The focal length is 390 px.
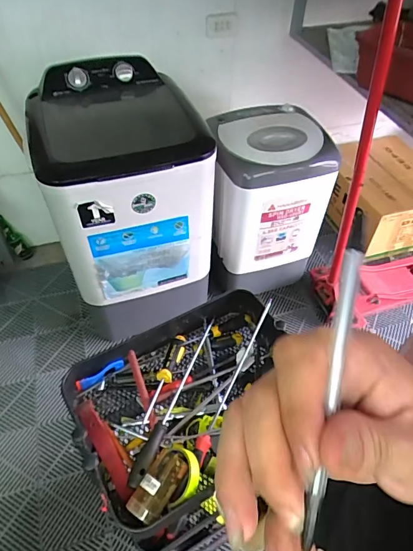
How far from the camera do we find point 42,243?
1954mm

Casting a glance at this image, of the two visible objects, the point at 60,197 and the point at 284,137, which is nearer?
the point at 60,197

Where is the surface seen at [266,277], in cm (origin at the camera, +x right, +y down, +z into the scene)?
(25.8, 0.9, 169.2)

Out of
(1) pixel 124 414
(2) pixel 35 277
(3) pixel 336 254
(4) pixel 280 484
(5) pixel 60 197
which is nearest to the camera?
(4) pixel 280 484

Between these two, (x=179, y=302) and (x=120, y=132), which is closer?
(x=120, y=132)

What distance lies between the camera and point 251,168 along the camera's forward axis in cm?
129.0

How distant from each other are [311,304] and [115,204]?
1.037 m

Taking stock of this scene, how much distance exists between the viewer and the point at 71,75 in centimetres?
122.5

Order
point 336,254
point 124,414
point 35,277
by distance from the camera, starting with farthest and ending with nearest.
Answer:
point 35,277 > point 336,254 > point 124,414

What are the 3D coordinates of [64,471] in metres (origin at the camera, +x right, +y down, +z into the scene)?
(-0.471, 0.649, 1.310)

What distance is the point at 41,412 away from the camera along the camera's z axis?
143.1 centimetres

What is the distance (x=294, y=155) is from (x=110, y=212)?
63.3 centimetres

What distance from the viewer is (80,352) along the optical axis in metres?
1.614

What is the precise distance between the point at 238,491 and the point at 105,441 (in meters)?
0.595

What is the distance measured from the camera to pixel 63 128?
4.251 feet

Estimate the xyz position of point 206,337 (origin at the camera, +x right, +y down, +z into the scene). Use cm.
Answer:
(-0.1, 13.0, 82.6)

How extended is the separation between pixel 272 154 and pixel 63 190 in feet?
2.219

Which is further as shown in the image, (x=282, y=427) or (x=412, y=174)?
(x=412, y=174)

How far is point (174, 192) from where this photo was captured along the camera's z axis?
3.708ft

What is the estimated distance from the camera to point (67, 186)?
987 mm

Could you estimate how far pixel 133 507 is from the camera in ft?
1.902

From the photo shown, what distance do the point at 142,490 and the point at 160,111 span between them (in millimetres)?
999

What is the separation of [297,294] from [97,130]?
1.064m
